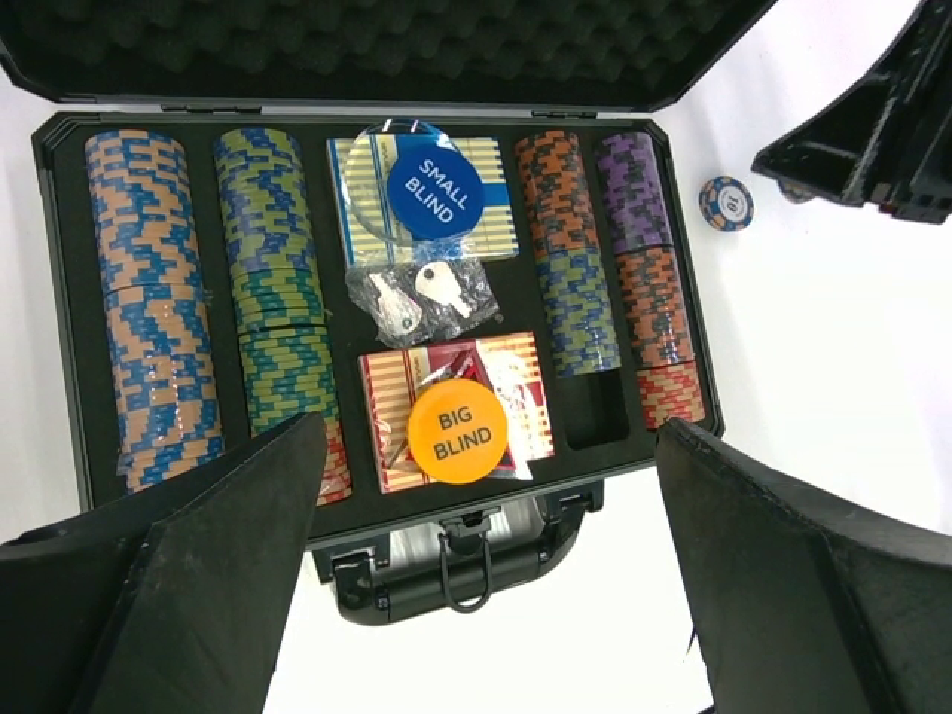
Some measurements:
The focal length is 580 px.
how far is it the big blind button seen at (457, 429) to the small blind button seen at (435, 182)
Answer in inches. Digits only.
4.7

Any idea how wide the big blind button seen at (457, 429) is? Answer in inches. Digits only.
1.9

